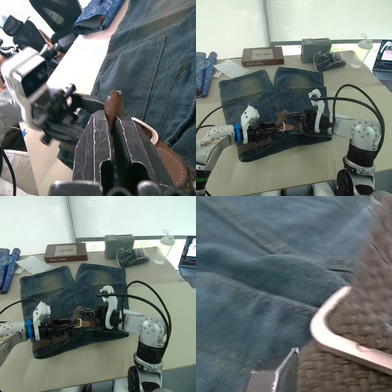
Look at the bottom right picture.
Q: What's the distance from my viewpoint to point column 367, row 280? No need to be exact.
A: 11 cm
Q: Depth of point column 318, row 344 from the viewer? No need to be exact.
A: 11 cm
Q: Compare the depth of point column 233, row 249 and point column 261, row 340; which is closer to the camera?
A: point column 261, row 340
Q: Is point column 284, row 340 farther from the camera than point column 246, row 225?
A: no
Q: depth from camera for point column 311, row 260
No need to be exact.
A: 22 cm
